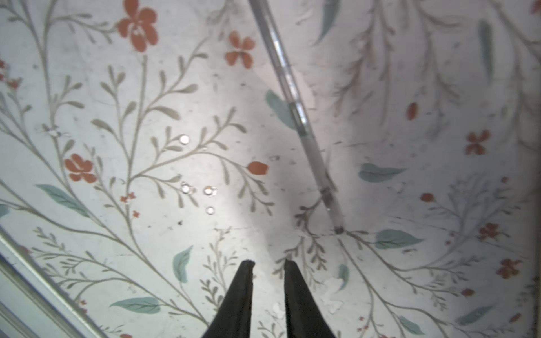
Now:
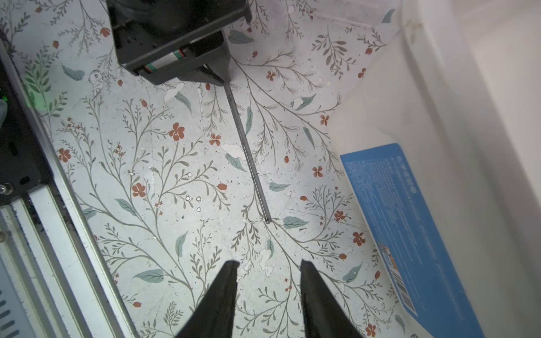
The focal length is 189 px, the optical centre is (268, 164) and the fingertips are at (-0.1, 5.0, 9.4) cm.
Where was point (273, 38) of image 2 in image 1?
out of view
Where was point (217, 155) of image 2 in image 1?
[246, 94]
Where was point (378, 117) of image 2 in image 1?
out of view
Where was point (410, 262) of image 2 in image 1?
out of view
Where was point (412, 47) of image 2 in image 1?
out of view
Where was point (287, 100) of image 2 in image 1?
out of view
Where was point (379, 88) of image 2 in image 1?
out of view
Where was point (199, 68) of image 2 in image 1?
out of view
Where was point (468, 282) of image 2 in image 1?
out of view
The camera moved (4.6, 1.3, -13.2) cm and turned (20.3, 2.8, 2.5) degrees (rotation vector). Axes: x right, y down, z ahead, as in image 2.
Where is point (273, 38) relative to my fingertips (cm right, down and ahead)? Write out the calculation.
Same point in image 1: out of view, so can't triangulate
Depth by eye ≈ 24.3 cm
Right of the camera ≈ 0.6 cm
Down from the camera ≈ -15.2 cm
Offset = (right, down, depth) - fingertips = (0.6, -15.2, 24.3) - (-0.1, 5.0, 9.4) = (0.7, -20.2, 14.9) cm
Would the fingertips close on that exact spot? no
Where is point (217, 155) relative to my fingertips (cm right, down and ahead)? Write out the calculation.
Same point in image 1: (246, 94)
Lens distortion: small
Without the rotation = (246, 94) rotated by (-20.3, -2.8, -2.5) degrees = (237, 165)
Parallax in x = 237 - 217 = 20 px
Pixels from centre = 237 - 268 = -31 px
Depth = (focal length * move right - pixels from centre * move ahead) / parallax = (189 * 4.6 - (-31) * (-13.2)) / 20 = (869.4 - 409.2) / 20 = 460.2 / 20 = 23.0 cm
Right of the camera = (x - centre x) * depth / focal length = (217 - 268) * 23.0 / 189 = -6.2 cm
Down from the camera = (y - centre y) * depth / focal length = (155 - 164) * 23.0 / 189 = -1.1 cm
Offset = (right, down, depth) - fingertips = (-6.2, -1.1, 23.0) - (-0.1, 5.0, 9.4) = (-6.1, -6.1, 13.6) cm
Would the fingertips close on that exact spot? no
